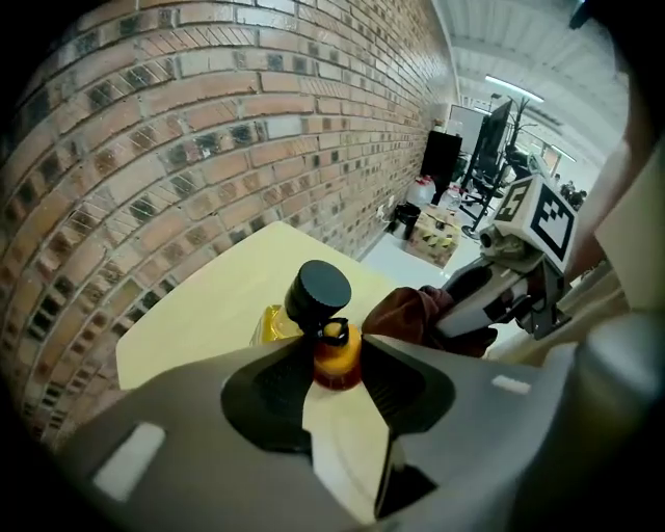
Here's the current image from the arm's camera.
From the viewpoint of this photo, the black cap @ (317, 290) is 8.1 cm away.
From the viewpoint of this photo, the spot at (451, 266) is 131.4 cm away.
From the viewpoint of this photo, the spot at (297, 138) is 38.5 cm away.
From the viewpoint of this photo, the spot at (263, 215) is 43.2 cm away.
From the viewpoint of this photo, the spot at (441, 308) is 14.1 cm away.
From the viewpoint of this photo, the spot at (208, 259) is 34.7 cm away.
